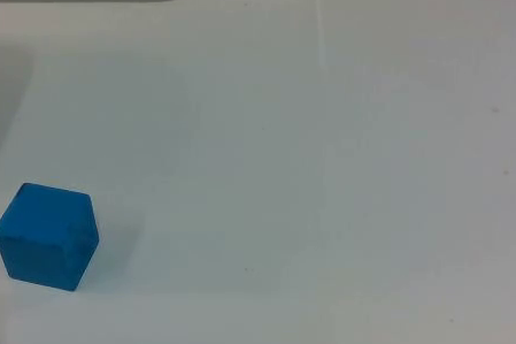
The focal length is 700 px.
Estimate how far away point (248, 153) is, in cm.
56.2
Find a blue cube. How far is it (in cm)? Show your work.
Position in the image: (46, 236)
Edges: (36, 283), (55, 189)
Apparent span = √((55 - 36)² + (283 - 189)²) = 96 px
Real span ≈ 6.6 cm
Depth = focal length × real span / apparent span = 700 × 6.6 / 96 = 48.1 cm
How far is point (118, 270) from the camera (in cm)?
48.9
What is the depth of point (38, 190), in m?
0.476
